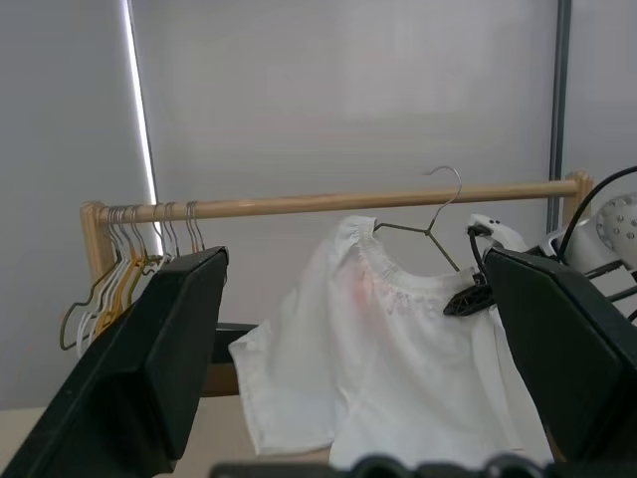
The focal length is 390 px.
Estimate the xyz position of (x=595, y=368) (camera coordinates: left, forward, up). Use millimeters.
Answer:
(-47, 65, -22)

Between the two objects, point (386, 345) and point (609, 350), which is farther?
point (386, 345)

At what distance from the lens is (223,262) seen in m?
0.099

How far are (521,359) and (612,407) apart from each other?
0.081 feet

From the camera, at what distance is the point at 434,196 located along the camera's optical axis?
576mm

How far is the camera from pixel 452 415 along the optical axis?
0.468 meters

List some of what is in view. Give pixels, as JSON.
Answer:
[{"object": "wire hanger", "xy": [426, 232]}]

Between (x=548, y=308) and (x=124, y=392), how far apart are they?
0.261ft

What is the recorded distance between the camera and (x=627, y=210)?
0.327 metres

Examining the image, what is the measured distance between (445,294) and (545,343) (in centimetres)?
43.1

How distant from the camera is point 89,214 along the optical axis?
59.0 cm

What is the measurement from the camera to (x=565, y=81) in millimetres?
1210

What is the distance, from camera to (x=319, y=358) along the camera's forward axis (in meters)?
0.530

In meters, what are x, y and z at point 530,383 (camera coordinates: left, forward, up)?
(-0.046, 0.083, -0.031)

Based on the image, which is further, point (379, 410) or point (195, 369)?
point (379, 410)

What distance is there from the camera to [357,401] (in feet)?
1.630

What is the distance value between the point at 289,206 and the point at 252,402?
293mm

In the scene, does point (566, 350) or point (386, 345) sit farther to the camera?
point (386, 345)
